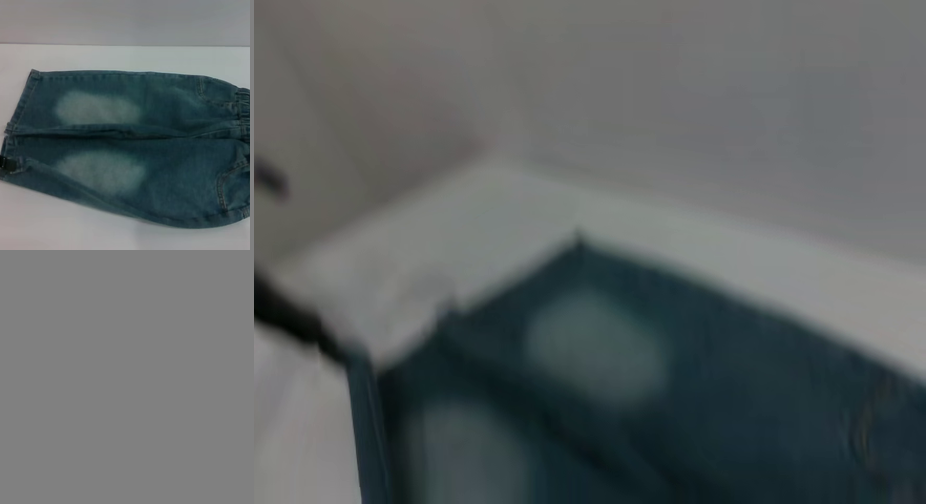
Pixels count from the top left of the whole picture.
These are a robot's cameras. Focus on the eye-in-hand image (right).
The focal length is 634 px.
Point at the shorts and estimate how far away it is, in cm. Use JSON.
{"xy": [674, 410], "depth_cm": 44.4}
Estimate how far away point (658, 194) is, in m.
0.703
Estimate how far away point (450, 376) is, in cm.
55.3
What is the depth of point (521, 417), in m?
0.485
